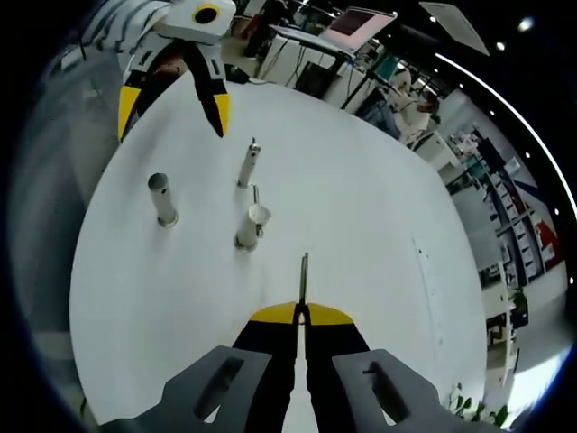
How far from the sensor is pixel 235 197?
0.229 metres

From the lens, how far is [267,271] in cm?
20.3

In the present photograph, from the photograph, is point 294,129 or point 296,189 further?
point 294,129

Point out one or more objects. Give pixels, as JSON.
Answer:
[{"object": "cotter pin", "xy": [304, 271]}]

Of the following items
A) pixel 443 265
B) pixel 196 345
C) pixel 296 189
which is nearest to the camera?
pixel 196 345

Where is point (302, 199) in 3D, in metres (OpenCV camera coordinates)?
(0.007, -0.030, 0.275)

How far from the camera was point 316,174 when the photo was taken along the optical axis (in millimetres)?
317

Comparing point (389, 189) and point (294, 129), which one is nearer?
point (294, 129)

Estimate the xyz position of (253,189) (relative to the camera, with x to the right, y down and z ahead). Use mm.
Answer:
(-58, -41, 246)

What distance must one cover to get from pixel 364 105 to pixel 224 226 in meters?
2.204

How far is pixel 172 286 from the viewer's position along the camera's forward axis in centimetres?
15.0

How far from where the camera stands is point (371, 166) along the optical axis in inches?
16.81

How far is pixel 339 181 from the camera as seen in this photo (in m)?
0.335

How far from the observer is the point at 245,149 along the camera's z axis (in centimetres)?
27.5

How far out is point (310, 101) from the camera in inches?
18.72

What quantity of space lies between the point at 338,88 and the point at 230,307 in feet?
6.919

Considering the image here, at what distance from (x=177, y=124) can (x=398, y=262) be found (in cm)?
45.2

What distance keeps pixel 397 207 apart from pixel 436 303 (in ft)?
0.789
